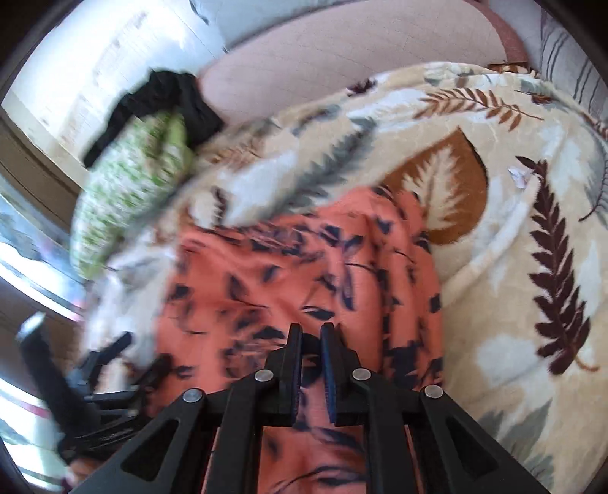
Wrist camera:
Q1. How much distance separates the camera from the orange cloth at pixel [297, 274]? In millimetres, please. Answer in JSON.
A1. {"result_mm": 164}

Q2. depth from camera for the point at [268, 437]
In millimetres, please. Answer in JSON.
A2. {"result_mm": 110}

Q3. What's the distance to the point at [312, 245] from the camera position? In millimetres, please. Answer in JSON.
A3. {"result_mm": 170}

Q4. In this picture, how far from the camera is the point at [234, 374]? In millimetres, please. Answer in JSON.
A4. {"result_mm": 133}

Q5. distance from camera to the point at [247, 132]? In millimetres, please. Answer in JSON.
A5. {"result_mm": 385}

